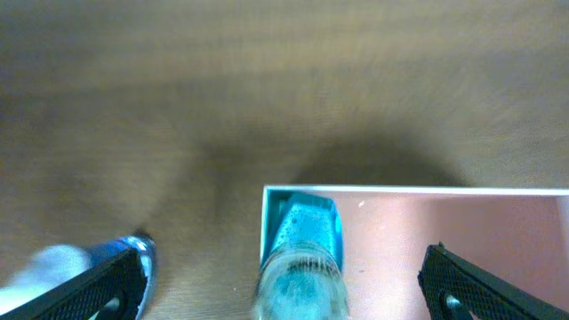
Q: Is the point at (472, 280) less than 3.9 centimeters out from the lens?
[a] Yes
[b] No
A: b
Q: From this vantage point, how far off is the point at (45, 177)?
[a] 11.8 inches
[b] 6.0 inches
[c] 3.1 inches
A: a
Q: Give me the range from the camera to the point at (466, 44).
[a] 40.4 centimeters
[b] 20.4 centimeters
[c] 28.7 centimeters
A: c
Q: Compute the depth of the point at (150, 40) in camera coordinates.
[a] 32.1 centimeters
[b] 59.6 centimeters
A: a
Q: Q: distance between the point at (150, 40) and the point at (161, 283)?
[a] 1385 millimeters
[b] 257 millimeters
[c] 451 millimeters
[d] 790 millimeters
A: b
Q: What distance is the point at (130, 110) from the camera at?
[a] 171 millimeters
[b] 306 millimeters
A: b
